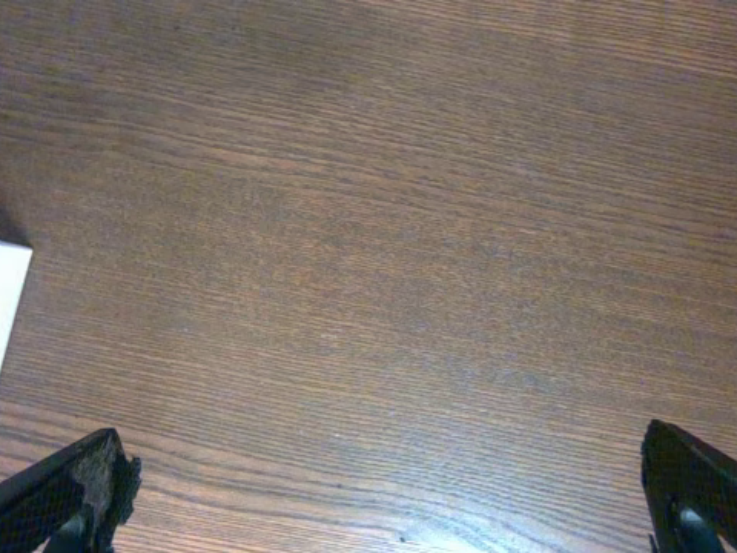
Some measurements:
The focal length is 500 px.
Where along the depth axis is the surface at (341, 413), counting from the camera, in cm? 25.8
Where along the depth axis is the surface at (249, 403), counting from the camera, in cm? 25.7
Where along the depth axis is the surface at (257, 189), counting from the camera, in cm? 26.3
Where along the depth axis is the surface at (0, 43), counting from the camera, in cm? 26.2
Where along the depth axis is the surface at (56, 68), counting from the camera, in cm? 26.3
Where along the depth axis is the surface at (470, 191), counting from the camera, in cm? 26.9
